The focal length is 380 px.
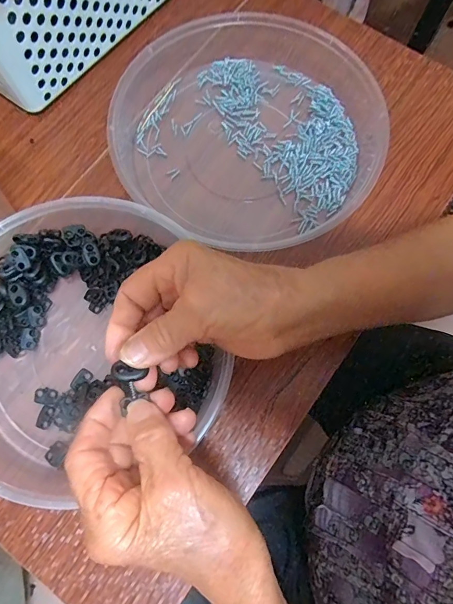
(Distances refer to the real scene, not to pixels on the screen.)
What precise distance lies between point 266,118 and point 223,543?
1.183 ft

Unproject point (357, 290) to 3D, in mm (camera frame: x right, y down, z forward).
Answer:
(76, -5, 227)

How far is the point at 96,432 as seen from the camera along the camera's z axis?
196 mm

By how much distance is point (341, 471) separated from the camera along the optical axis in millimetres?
330

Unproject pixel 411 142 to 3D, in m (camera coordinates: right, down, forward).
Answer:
(0.176, -0.150, 0.388)

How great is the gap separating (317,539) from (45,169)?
41.2 centimetres

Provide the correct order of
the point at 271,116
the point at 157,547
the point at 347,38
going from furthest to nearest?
the point at 347,38, the point at 271,116, the point at 157,547

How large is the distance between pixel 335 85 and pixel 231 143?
12.4 centimetres

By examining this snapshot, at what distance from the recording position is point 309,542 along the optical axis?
0.316 m

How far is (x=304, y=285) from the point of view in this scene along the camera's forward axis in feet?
0.698

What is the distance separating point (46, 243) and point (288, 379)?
228 millimetres

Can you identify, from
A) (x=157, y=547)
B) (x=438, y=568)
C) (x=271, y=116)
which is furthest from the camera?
(x=271, y=116)

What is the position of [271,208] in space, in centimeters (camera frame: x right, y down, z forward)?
(3.9, -8.2, 35.4)

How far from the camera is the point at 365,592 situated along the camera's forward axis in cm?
26.2

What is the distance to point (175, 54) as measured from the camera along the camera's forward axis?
0.392 meters

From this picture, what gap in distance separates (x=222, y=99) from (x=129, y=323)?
0.878 ft

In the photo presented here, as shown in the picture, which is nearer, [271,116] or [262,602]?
[262,602]

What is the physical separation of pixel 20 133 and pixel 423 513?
0.458 metres

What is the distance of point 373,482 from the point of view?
0.978 feet

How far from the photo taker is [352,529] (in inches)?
11.44

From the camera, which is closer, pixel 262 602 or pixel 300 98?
pixel 262 602

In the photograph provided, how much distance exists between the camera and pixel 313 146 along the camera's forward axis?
0.372 meters
